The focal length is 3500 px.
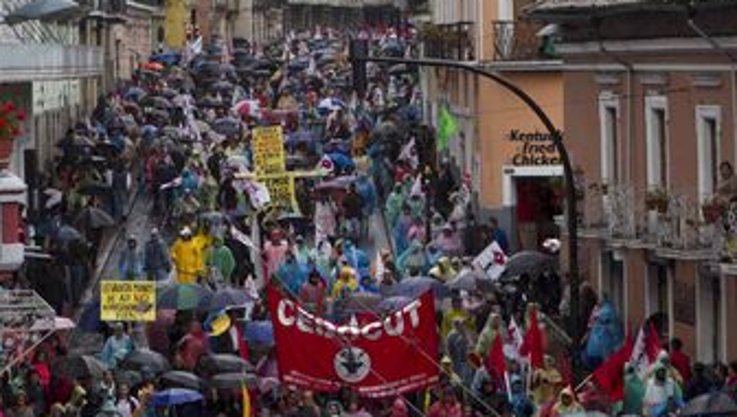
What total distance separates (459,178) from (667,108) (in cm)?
2072

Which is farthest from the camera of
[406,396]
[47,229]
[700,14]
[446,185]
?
[446,185]

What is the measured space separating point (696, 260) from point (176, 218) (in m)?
18.7

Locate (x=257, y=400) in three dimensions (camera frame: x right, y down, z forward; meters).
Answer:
(-1.03, 1.79, 32.65)

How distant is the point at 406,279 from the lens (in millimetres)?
42311

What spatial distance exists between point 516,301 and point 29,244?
19.9 ft

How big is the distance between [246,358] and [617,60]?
9.40 meters

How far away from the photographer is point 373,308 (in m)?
38.2

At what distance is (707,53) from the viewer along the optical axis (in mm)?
39129

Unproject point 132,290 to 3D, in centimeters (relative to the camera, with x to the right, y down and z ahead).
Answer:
(-233, 81, 3465)

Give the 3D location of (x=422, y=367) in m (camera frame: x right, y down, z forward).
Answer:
(0.49, 1.44, 31.78)

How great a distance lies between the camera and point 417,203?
56.7 m

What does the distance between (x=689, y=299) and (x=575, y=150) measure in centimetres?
729

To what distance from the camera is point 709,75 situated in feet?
128

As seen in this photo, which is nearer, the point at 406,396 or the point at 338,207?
the point at 406,396

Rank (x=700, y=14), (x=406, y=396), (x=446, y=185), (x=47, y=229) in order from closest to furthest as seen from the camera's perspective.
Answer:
(x=406, y=396)
(x=700, y=14)
(x=47, y=229)
(x=446, y=185)

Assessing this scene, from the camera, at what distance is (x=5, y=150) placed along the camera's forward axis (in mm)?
30798

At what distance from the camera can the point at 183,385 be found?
3297 centimetres

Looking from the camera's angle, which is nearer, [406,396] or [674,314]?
[406,396]

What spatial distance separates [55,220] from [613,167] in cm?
988

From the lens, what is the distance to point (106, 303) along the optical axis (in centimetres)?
3478

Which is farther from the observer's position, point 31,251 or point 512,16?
point 512,16

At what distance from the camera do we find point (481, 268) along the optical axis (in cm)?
4222
